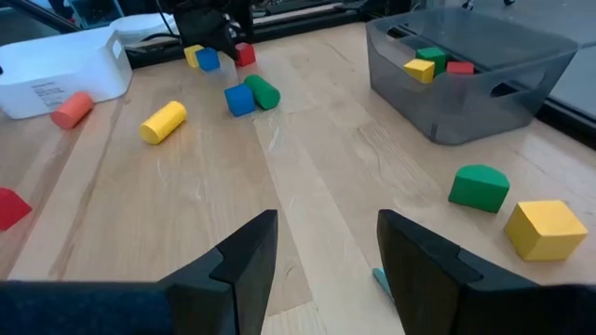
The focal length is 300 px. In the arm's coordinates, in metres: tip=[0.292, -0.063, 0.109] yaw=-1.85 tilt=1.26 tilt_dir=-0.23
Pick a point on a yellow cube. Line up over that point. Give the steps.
Yellow cube: pixel (545, 231)
Going straight down, the gripper lands: below the image
Gap right in the image ~ 0.139 m
Gap up in the image ~ 0.053 m
Image right, in the arm's axes = (cos(yaw), sin(yaw)) = (cos(-1.85), sin(-1.85)) = (-0.276, -0.961)
Image up, in the arm's axes = (-sin(yaw), cos(yaw)) = (0.961, -0.276)
Move = gap right * image right + gap up * image up = 0.139 * (-0.276, -0.961) + 0.053 * (0.961, -0.276) = (0.013, -0.148) m
Target = tip + move = (0.292, -0.063) + (0.013, -0.148) = (0.305, -0.211) m
Length of the move = sqrt(0.013**2 + (-0.148)**2) = 0.149 m
Already lined up (within 0.02 m)? 0.149 >= 0.02, so no
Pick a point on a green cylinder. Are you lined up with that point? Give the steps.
Green cylinder: pixel (267, 96)
Going straight down, the gripper lands: below the image
Gap right in the image ~ -0.065 m
Gap up in the image ~ 0.301 m
Image right, in the arm's axes = (cos(yaw), sin(yaw)) = (cos(-1.85), sin(-1.85)) = (-0.276, -0.961)
Image up, in the arm's axes = (-sin(yaw), cos(yaw)) = (0.961, -0.276)
Move = gap right * image right + gap up * image up = -0.065 * (-0.276, -0.961) + 0.301 * (0.961, -0.276) = (0.307, -0.021) m
Target = tip + move = (0.292, -0.063) + (0.307, -0.021) = (0.599, -0.084) m
Length of the move = sqrt(0.307**2 + (-0.021)**2) = 0.308 m
Lined up (within 0.02 m)? 0.308 >= 0.02, so no
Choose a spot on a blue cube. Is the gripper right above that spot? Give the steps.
Blue cube: pixel (238, 93)
Going straight down, the gripper lands: below the image
Gap right in the image ~ -0.102 m
Gap up in the image ~ 0.298 m
Image right, in the arm's axes = (cos(yaw), sin(yaw)) = (cos(-1.85), sin(-1.85)) = (-0.276, -0.961)
Image up, in the arm's axes = (-sin(yaw), cos(yaw)) = (0.961, -0.276)
Move = gap right * image right + gap up * image up = -0.102 * (-0.276, -0.961) + 0.298 * (0.961, -0.276) = (0.315, 0.016) m
Target = tip + move = (0.292, -0.063) + (0.315, 0.016) = (0.607, -0.047) m
Length of the move = sqrt(0.315**2 + 0.016**2) = 0.315 m
Lined up (within 0.02 m)? 0.315 >= 0.02, so no
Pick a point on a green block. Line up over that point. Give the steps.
Green block: pixel (480, 184)
Going straight down, the gripper lands: below the image
Gap right in the image ~ 0.121 m
Gap up in the image ~ 0.104 m
Image right, in the arm's axes = (cos(yaw), sin(yaw)) = (cos(-1.85), sin(-1.85)) = (-0.276, -0.961)
Image up, in the arm's axes = (-sin(yaw), cos(yaw)) = (0.961, -0.276)
Move = gap right * image right + gap up * image up = 0.121 * (-0.276, -0.961) + 0.104 * (0.961, -0.276) = (0.067, -0.145) m
Target = tip + move = (0.292, -0.063) + (0.067, -0.145) = (0.359, -0.208) m
Length of the move = sqrt(0.067**2 + (-0.145)**2) = 0.160 m
Already lined up (within 0.02 m)? 0.160 >= 0.02, so no
